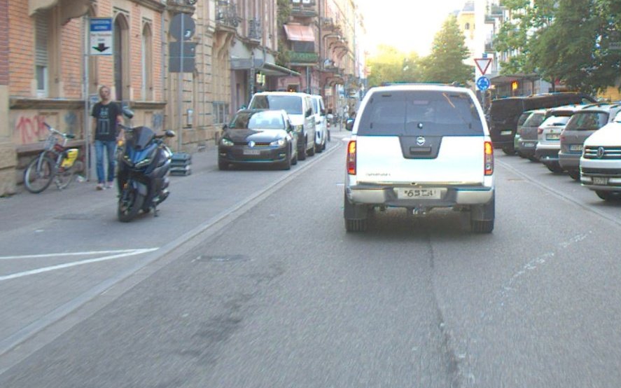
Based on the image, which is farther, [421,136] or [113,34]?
[113,34]

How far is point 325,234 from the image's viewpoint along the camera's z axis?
13.6m

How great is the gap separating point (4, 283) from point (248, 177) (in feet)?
48.4

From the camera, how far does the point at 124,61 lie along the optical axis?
28.6 metres

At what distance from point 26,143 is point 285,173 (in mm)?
7140

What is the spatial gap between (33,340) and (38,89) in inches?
549

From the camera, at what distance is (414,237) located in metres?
13.5

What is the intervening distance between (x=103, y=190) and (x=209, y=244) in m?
8.15

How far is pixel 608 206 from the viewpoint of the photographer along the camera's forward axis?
17665 millimetres

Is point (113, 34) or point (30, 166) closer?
point (30, 166)

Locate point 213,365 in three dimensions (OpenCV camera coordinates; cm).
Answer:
(-57, 98, 696)

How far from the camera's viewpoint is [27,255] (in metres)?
11.7

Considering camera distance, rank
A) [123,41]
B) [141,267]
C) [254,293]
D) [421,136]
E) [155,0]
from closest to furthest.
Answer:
1. [254,293]
2. [141,267]
3. [421,136]
4. [123,41]
5. [155,0]

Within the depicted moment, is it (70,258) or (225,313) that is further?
(70,258)

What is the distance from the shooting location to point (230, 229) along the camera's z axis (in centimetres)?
1440

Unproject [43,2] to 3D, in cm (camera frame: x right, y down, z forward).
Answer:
(-471, -326, 2046)

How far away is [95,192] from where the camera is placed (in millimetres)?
19925

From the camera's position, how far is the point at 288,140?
2790cm

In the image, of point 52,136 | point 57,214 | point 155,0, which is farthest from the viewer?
point 155,0

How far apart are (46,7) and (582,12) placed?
3031 cm

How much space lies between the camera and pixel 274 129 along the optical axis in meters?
28.2

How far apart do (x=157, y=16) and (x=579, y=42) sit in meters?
20.2

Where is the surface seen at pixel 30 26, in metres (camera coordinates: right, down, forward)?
(-4.94, -2.83, 20.47)
